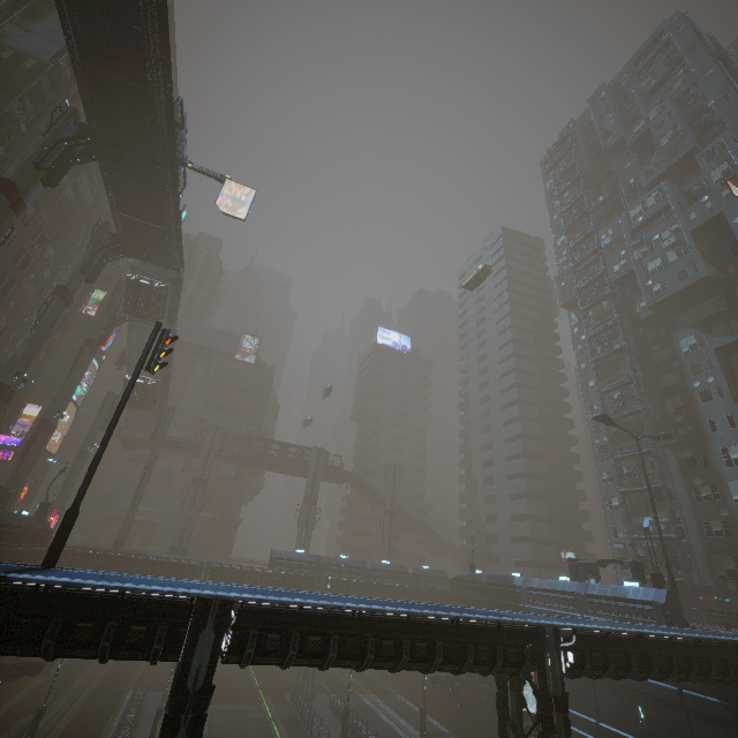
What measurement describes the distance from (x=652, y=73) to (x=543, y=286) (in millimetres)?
35251

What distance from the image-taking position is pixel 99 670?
41.7 metres

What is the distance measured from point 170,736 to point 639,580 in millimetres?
31637

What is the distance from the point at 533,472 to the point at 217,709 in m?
48.5

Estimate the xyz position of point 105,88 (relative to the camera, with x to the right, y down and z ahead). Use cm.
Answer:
(-1674, -1783, 2344)

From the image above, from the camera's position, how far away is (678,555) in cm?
3262

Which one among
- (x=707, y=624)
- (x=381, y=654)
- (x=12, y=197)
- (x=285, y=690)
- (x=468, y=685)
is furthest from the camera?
(x=285, y=690)

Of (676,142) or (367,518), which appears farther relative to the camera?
(367,518)

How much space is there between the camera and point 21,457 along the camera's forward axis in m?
32.5

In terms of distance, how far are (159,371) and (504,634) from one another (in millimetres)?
45831

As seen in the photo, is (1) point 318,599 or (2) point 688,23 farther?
(2) point 688,23

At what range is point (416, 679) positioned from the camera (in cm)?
4344

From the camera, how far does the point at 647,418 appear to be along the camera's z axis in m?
38.8

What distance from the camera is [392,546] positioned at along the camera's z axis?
196ft

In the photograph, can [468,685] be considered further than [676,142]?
No

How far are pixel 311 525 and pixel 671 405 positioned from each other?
48.6 m

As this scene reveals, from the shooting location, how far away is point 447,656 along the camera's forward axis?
1347 centimetres

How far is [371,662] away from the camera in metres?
12.7

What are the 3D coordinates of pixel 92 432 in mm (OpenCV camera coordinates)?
(-34381, 7967, 45938)

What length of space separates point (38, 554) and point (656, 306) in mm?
63093

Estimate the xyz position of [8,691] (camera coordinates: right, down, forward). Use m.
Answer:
(-30.96, 27.69, 31.70)

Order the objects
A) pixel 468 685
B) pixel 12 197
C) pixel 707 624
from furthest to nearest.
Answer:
1. pixel 468 685
2. pixel 707 624
3. pixel 12 197

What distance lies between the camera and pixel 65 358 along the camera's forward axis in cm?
4828
